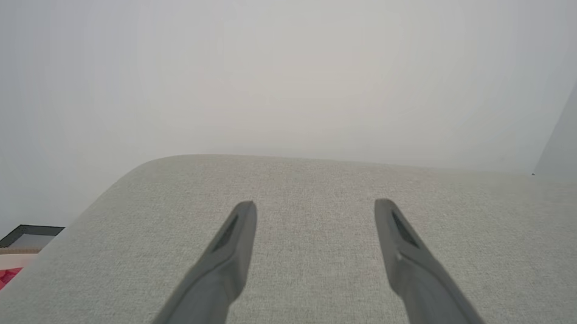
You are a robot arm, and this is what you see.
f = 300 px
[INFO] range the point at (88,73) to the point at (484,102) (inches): 35.3
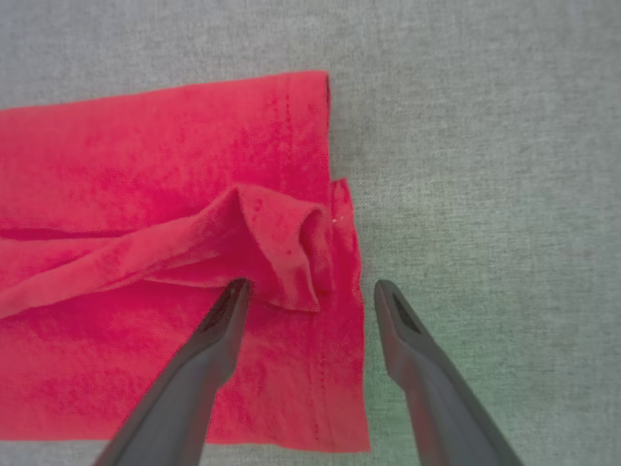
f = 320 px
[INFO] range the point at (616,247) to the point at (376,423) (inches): 4.1
